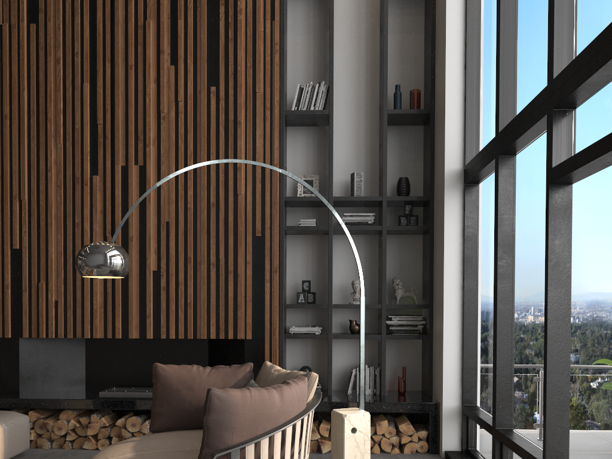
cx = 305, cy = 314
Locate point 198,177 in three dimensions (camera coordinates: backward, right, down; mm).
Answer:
(-4847, -1000, -1268)

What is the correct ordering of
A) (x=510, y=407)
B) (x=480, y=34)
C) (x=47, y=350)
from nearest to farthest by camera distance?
1. (x=510, y=407)
2. (x=480, y=34)
3. (x=47, y=350)

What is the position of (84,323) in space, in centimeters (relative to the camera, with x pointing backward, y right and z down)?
(-489, -207, 8)

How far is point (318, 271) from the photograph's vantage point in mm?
5320

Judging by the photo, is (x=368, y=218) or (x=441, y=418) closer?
(x=441, y=418)

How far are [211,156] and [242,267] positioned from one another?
106 cm

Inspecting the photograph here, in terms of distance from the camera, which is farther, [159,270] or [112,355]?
[112,355]

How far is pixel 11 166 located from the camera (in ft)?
16.1

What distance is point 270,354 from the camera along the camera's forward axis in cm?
487

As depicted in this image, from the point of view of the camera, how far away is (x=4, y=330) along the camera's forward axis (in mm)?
4946

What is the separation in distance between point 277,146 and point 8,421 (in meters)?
3.32

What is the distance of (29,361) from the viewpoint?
503 cm

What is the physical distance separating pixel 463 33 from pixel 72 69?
11.7ft

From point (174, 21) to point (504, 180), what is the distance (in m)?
3.37

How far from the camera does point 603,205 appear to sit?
2112 centimetres

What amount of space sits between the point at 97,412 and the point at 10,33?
143 inches

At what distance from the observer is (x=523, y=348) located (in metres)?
3.42

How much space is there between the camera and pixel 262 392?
288 centimetres

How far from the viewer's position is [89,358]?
5.38m

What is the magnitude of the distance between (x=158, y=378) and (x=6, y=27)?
372cm

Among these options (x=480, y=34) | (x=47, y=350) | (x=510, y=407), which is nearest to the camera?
(x=510, y=407)

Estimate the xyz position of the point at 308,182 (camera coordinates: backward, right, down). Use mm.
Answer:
(-5181, 21, -1308)
